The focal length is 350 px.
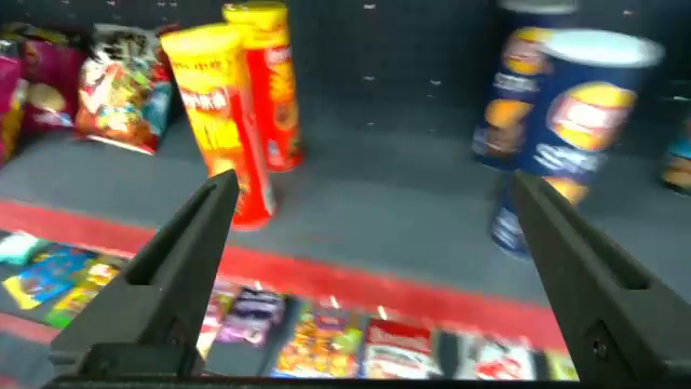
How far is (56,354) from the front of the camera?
0.06 m

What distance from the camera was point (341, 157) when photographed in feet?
1.69

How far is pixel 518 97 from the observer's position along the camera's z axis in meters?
0.42

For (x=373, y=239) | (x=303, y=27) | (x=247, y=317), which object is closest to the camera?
(x=373, y=239)

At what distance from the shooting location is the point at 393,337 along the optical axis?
27.73 inches

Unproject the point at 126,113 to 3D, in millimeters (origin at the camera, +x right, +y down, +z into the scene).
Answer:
(-342, -128, 553)

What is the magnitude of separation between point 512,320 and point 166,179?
1.534 ft

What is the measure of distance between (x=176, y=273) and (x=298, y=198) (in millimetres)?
373

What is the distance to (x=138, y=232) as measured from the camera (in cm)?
42.8

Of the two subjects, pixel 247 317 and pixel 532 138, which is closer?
pixel 532 138

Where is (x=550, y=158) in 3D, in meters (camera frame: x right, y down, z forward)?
(0.159, -0.029, 0.270)

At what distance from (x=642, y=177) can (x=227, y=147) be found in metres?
0.52

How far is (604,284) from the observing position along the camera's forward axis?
0.07 m

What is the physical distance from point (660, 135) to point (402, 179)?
374mm

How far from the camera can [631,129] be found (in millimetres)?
497

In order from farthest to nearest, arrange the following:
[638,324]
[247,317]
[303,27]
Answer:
1. [247,317]
2. [303,27]
3. [638,324]

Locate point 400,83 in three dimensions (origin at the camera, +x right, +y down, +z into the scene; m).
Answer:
(0.085, -0.169, 0.535)

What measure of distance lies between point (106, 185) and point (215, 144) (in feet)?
0.92

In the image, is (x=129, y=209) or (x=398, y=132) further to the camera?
(x=398, y=132)

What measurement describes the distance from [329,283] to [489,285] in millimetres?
156

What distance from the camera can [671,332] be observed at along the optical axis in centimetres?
6.3

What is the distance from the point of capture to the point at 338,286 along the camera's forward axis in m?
0.36

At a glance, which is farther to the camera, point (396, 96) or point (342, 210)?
point (396, 96)
